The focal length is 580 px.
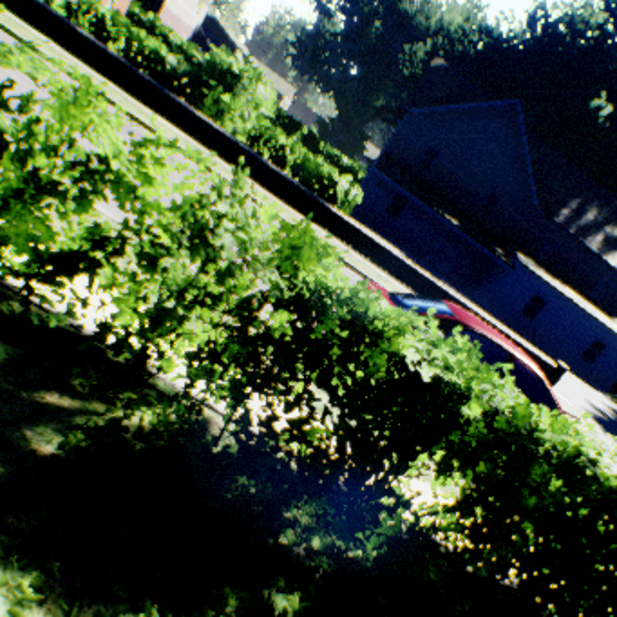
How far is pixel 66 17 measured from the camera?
20.0 meters

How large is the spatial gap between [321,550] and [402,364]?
5.07 feet

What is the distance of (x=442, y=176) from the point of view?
1518 inches

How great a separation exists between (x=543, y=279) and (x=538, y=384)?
29129 mm

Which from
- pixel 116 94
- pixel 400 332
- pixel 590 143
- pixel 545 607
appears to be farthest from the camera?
pixel 590 143

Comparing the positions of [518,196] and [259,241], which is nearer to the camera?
[259,241]

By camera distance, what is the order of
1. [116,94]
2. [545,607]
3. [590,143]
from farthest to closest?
1. [590,143]
2. [116,94]
3. [545,607]

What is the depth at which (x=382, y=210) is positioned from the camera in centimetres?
3938

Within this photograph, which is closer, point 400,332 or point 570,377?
point 400,332

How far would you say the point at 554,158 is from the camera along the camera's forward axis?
137 ft

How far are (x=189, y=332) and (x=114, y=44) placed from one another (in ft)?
58.8

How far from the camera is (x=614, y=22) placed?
50.7 metres

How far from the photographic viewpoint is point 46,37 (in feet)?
62.7

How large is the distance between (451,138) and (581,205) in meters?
10.9

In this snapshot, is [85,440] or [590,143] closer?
[85,440]

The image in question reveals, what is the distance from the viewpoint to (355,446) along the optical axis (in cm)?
391

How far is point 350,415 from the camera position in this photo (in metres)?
3.87

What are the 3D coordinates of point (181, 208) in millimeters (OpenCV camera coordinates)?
(-916, -708, 4564)

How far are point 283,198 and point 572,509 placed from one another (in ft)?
55.3

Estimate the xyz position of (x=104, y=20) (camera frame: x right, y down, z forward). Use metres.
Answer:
(-6.15, -8.68, 19.88)

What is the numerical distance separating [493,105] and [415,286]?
22344mm

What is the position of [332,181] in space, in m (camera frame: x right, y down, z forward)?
(0.91, -4.14, 20.27)

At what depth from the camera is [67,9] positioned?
19959mm
